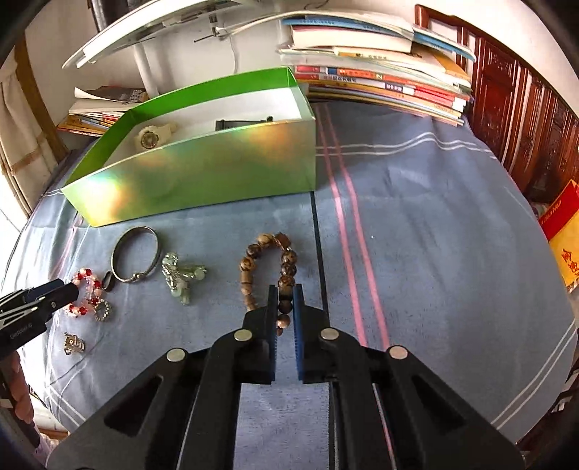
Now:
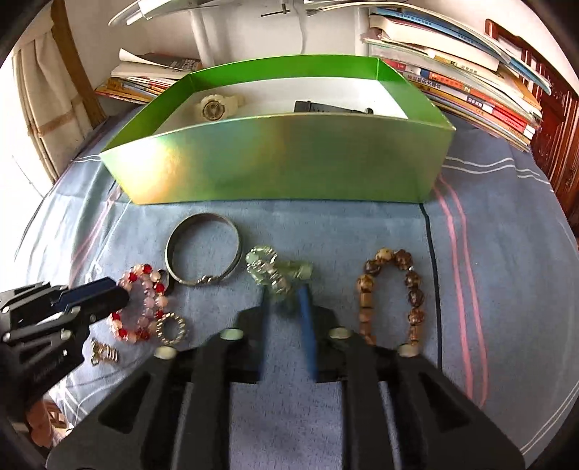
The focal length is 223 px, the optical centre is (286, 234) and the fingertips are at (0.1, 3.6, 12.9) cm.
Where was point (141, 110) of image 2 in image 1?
[94, 145]
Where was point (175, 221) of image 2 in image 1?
[119, 236]
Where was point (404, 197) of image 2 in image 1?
[292, 188]
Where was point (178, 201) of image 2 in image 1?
[123, 220]
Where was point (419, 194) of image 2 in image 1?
[310, 184]
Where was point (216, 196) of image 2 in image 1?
[149, 212]
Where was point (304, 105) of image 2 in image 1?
[219, 123]
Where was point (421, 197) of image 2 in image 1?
[312, 185]
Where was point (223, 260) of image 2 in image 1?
[149, 260]
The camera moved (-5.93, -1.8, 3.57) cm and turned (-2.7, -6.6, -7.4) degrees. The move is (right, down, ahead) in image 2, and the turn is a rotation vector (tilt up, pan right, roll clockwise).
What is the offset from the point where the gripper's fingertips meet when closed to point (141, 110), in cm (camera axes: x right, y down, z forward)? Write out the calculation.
Same point in image 1: (94, 145)
Lens distortion: too large to triangulate
Depth by eye ≈ 17.5 cm
Right of the camera ≈ -15.7 cm
Down from the camera ≈ -13.4 cm
From the fingertips = (right, down, depth) − fingertips = (-15.7, -13.4, 17.5) − (0.1, 3.6, 12.9) = (-15.8, -17.0, 4.6) cm
Is that point where the fingertips would close? no
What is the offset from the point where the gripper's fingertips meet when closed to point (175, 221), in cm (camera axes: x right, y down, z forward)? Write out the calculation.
Same point in image 1: (119, 236)
Lens distortion: too large to triangulate
Depth by eye ≈ 17.6 cm
Right of the camera ≈ -9.6 cm
Down from the camera ≈ -1.2 cm
From the fingertips = (right, down, depth) − fingertips = (-9.6, -1.2, 17.6) − (0.1, 3.6, 12.9) = (-9.7, -4.8, 4.7) cm
Is that point where the fingertips would close? no
